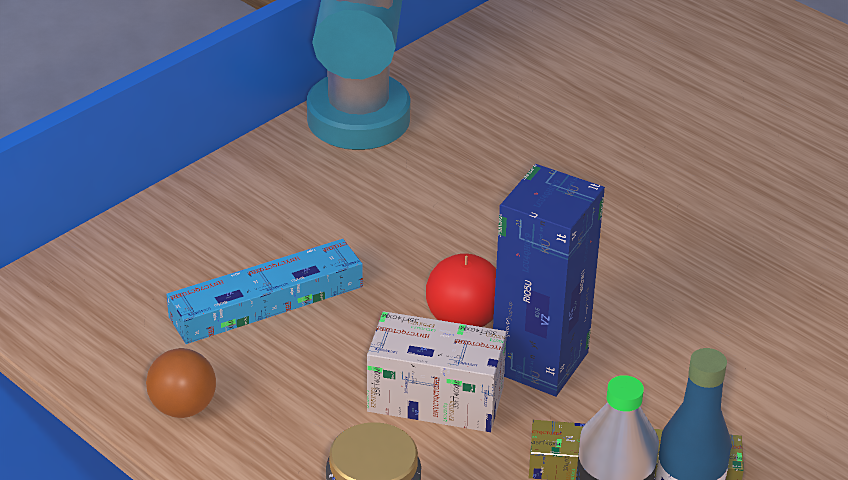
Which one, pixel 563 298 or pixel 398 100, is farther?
pixel 398 100

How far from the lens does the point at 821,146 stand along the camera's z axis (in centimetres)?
216.6

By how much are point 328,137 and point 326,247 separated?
0.225 m

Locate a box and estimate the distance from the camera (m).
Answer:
[264,290], 1.898 m

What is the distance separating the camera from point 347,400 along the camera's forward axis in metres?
1.824

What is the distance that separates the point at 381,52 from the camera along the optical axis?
6.777 feet

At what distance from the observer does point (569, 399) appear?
6.005 feet

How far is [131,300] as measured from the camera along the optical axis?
1933 mm

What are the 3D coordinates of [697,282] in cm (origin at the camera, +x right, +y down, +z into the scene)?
(29.0, 4.5, 197.2)

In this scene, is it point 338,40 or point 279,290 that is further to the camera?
point 338,40

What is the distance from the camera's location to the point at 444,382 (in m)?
1.764

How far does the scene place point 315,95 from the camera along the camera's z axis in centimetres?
216.7

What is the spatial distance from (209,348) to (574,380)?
0.368 meters

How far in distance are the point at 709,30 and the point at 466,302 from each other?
26.59 inches

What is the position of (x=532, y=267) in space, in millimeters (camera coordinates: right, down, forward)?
(102, 26, 1749)

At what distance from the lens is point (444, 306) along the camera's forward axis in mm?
1866

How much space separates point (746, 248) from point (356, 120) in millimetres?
465

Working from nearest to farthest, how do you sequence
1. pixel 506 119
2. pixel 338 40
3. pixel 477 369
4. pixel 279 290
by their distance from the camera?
pixel 477 369 < pixel 279 290 < pixel 338 40 < pixel 506 119
